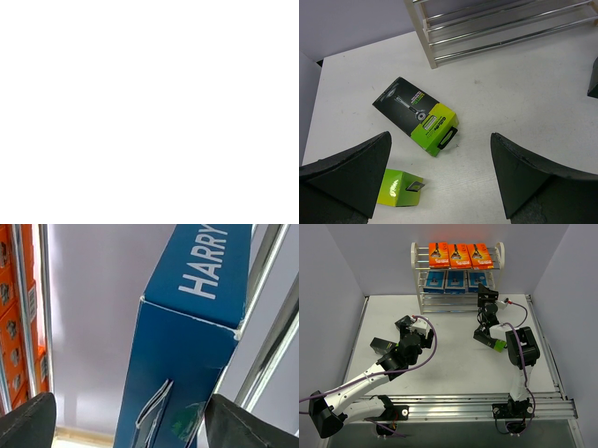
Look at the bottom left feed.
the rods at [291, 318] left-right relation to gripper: Right.
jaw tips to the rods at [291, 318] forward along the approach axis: 1.1 cm.
